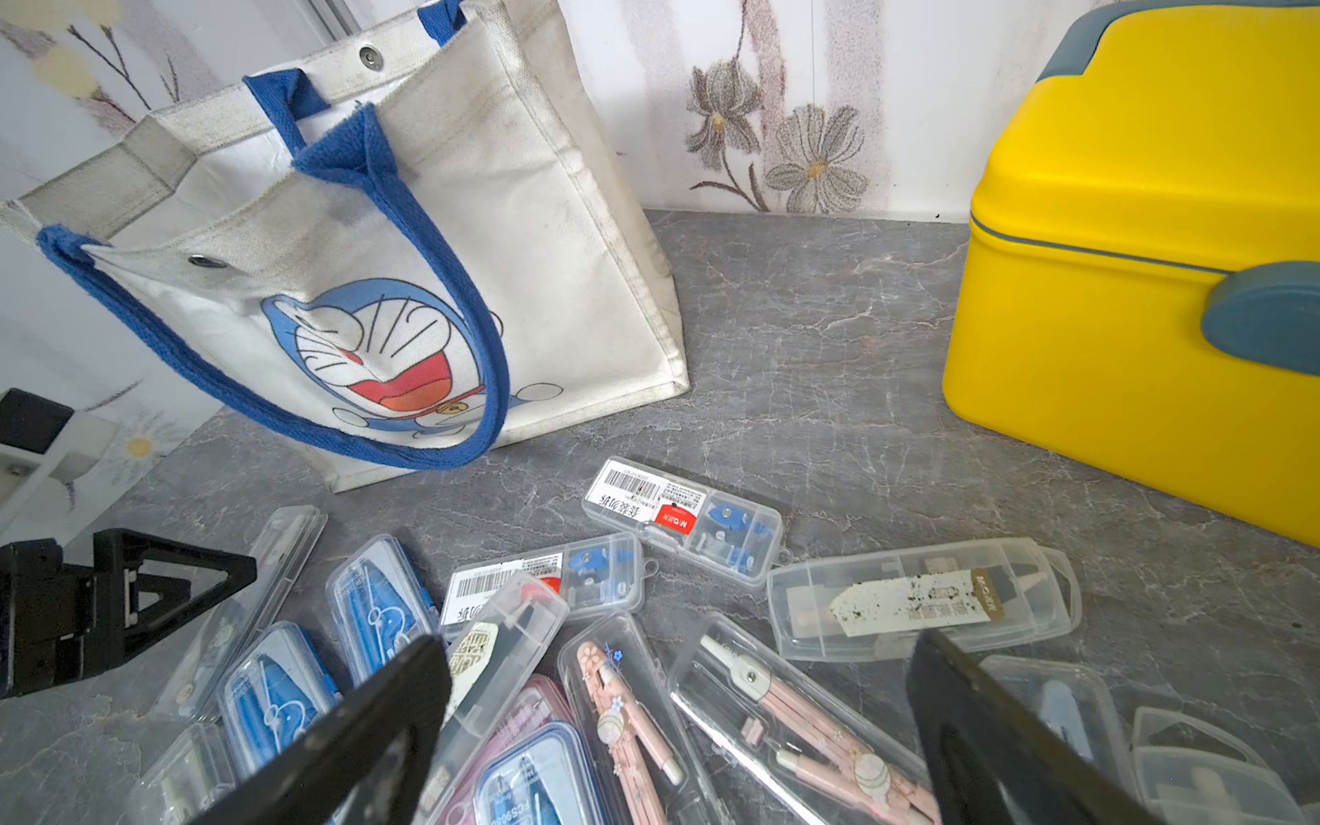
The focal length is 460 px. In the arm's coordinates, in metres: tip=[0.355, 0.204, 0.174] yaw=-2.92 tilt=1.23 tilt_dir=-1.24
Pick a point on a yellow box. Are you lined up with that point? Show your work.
Yellow box: pixel (1148, 187)
Spot straight below the gripper: (769, 776)
Error right in the picture ≈ 0.162 m
Error up in the picture ≈ 0.128 m
Picture right, in the arm's axes = (cos(yaw), sin(yaw)) = (cos(-2.92), sin(-2.92)) = (-0.976, -0.220)
Picture up, in the arm's axes = (-sin(yaw), cos(yaw)) = (0.220, -0.976)
Move = error right * picture right + error up * picture up = 0.162 * (-0.976, -0.220) + 0.128 * (0.220, -0.976) = (-0.130, -0.161) m
New position = tip + move = (0.355, 0.204) + (-0.130, -0.161) = (0.225, 0.043) m
Length of the move = sqrt((-0.130)^2 + (-0.161)^2) = 0.207 m
Lined up (within 0.02 m)? 0.207 >= 0.02, so no
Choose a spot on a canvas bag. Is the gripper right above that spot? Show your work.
Canvas bag: pixel (414, 296)
Spot straight below the gripper: (769, 776)
Error right in the picture ≈ -0.135 m
Error up in the picture ≈ 0.166 m
Picture right, in the arm's axes = (cos(yaw), sin(yaw)) = (cos(-2.92), sin(-2.92)) = (-0.976, -0.220)
Picture up, in the arm's axes = (-sin(yaw), cos(yaw)) = (0.220, -0.976)
Move = error right * picture right + error up * picture up = -0.135 * (-0.976, -0.220) + 0.166 * (0.220, -0.976) = (0.168, -0.132) m
New position = tip + move = (0.355, 0.204) + (0.168, -0.132) = (0.523, 0.072) m
Length of the move = sqrt(0.168^2 + (-0.132)^2) = 0.214 m
Lined up (within 0.02 m)? 0.214 >= 0.02, so no
